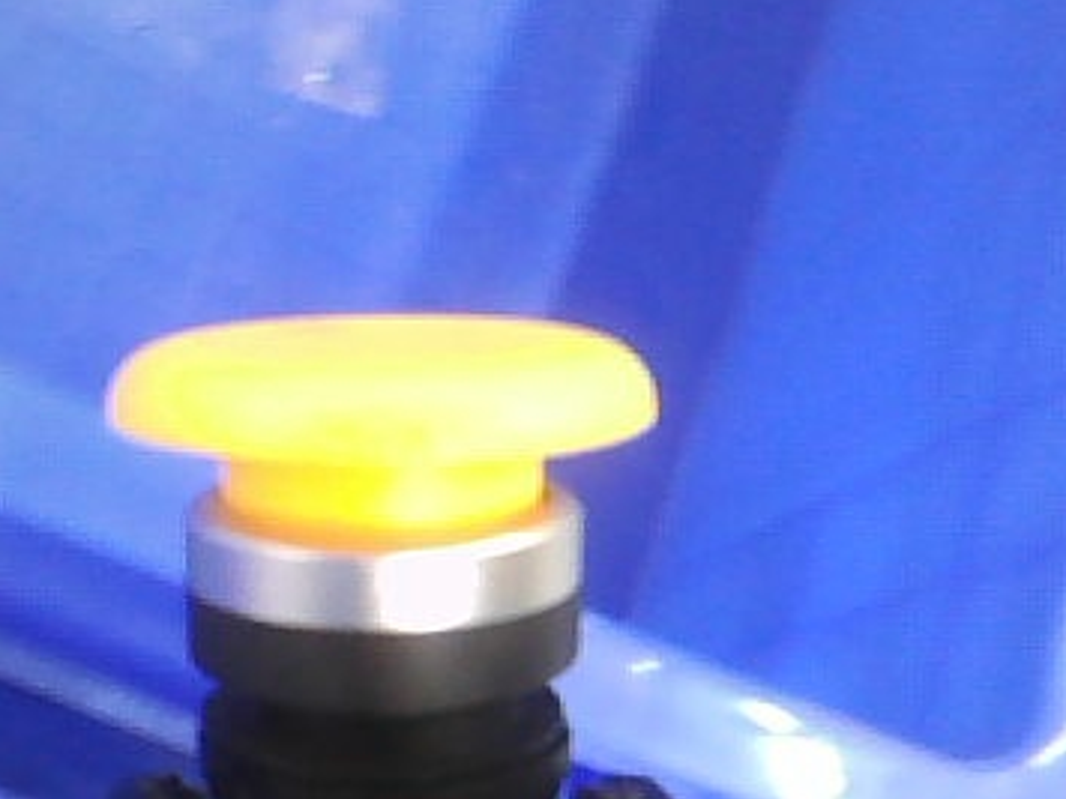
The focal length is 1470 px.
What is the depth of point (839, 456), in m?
0.298
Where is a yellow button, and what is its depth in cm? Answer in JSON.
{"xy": [357, 429], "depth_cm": 10.7}
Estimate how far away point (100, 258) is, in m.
0.371
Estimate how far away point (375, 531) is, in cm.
11.1
